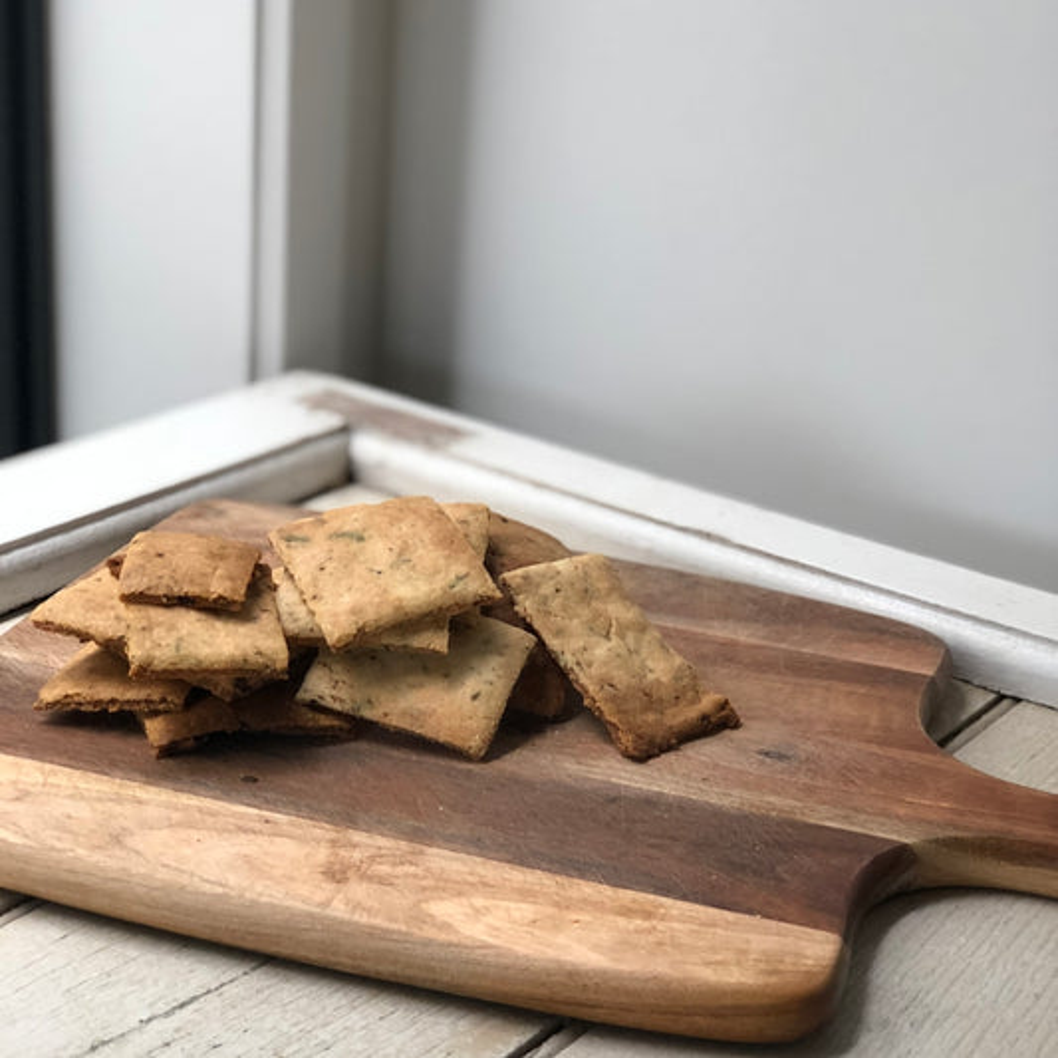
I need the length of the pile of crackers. around 19.3 cm
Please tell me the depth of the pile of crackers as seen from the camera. around 64.6 cm
